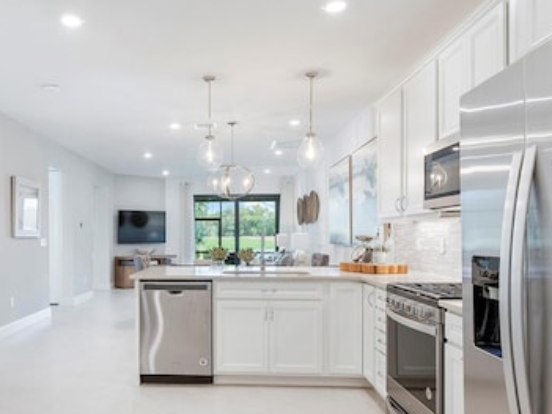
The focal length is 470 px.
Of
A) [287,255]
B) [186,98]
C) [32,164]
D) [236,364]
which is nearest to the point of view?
[236,364]

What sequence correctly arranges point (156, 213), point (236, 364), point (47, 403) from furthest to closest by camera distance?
1. point (156, 213)
2. point (236, 364)
3. point (47, 403)

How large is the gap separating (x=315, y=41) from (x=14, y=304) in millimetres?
4518

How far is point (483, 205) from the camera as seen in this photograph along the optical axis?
1.73 metres

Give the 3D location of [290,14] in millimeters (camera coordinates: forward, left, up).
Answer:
(3240, -64, 1225)

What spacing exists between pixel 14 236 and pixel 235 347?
333 centimetres

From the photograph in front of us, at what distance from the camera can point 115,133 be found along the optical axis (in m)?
6.40

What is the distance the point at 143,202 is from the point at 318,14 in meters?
8.51

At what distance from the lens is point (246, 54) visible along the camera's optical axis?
386 cm

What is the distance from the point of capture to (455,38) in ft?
10.8

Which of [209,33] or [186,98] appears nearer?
[209,33]

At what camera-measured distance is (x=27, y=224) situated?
18.6 ft

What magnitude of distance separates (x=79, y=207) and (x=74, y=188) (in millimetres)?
433

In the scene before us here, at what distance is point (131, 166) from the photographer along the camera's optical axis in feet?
31.1

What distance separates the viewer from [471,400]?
1812 millimetres

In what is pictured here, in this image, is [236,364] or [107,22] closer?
[107,22]

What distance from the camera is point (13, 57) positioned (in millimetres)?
3527

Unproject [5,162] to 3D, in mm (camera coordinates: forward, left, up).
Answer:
(5174, 3181, 536)

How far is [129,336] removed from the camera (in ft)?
17.9

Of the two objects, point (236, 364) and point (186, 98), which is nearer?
point (236, 364)

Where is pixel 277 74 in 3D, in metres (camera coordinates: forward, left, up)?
(4.42, 0.02, 1.17)

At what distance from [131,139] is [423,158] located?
4634 millimetres

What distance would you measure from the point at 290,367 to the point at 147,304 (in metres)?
1.27
